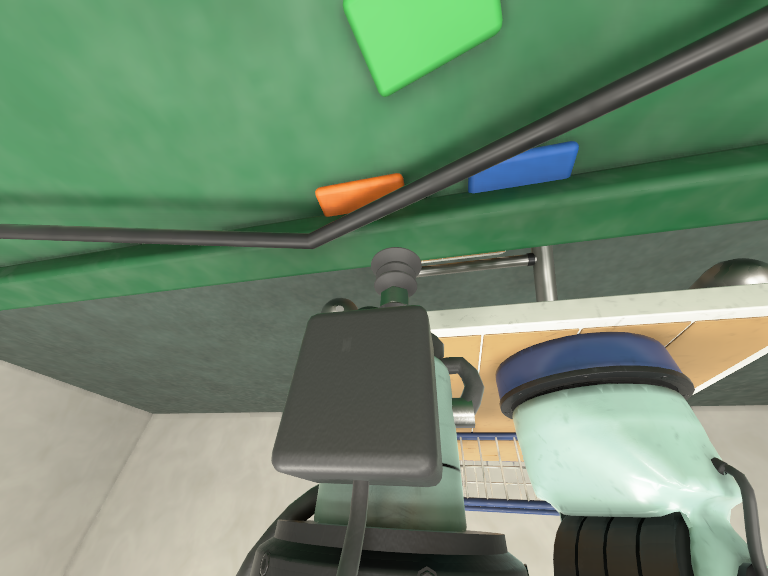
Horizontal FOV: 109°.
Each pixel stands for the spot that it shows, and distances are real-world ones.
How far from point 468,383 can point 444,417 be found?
0.02 metres

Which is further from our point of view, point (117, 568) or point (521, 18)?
point (117, 568)

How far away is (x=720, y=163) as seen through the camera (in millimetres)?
218

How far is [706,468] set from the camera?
0.20 m

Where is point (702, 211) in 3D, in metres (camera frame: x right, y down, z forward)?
(0.273, -0.066, 0.235)

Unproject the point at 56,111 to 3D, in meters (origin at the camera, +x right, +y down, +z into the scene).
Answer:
(-0.283, -0.152, 0.236)

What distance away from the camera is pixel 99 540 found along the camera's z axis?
3429mm

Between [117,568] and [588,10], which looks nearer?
[588,10]

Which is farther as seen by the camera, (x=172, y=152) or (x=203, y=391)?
(x=203, y=391)

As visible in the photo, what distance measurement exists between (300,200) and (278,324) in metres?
2.02

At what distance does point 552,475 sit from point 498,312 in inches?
6.20

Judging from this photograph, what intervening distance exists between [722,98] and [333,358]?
0.34m

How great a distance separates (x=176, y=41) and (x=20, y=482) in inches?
209.65

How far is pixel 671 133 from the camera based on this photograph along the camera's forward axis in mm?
226

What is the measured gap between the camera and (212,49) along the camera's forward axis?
19.9 cm

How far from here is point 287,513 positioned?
7.4cm

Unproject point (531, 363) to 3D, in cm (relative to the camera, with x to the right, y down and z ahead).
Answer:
(14.8, 7.6, 27.4)

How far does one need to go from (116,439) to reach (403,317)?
19.226 feet

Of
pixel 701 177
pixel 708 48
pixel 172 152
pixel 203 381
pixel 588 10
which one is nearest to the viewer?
pixel 708 48

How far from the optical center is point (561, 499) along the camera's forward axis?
0.25m

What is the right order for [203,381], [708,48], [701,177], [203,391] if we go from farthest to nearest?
[203,391] > [203,381] > [701,177] > [708,48]

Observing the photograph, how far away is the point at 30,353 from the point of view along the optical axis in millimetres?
2802

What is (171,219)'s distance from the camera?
319 mm
